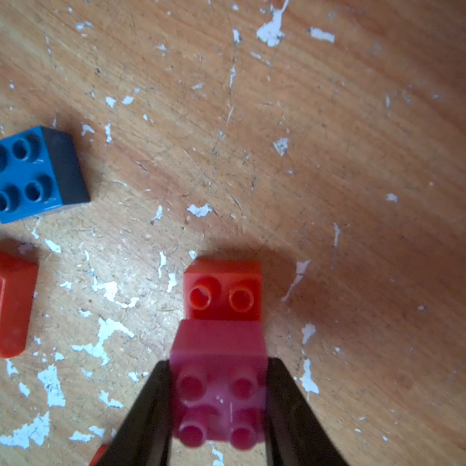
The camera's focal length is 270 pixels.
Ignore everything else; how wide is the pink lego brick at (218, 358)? 2.8 centimeters
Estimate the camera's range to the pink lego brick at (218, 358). 7.9 centimeters
